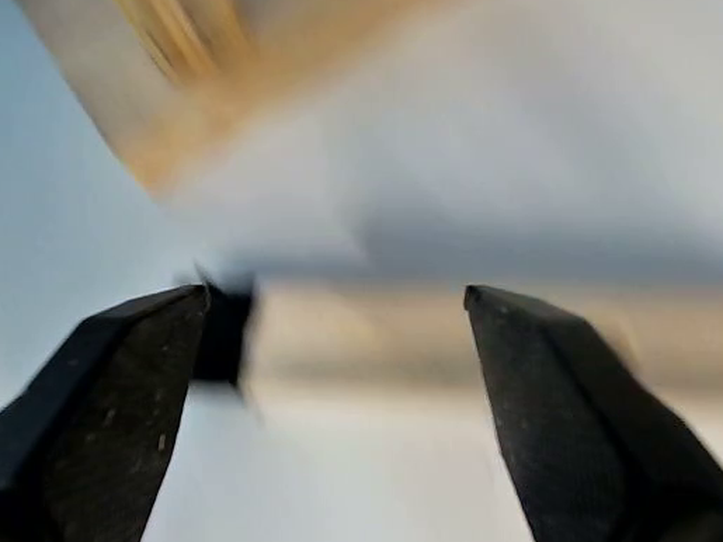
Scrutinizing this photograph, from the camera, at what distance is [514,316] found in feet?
0.25

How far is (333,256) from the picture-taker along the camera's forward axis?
155 millimetres

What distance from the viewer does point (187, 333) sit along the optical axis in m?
0.09

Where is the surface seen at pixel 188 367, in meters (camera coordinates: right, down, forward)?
(-0.037, 0.021, 0.091)

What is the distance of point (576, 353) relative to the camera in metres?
0.07

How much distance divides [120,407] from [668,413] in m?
0.08

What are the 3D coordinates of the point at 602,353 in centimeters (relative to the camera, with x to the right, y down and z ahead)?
(3.6, 1.2, 6.5)

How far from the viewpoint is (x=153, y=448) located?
0.07 m

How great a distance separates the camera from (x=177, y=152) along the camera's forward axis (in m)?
0.17

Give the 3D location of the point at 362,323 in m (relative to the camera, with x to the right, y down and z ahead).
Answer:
(0.000, 0.018, 0.143)

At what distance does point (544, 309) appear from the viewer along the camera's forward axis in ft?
0.25

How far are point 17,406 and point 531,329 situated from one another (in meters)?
0.08

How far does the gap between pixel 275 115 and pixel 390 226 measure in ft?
0.24

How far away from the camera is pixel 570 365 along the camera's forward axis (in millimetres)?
63

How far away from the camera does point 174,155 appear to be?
0.17 metres

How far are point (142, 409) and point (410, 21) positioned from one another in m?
0.20
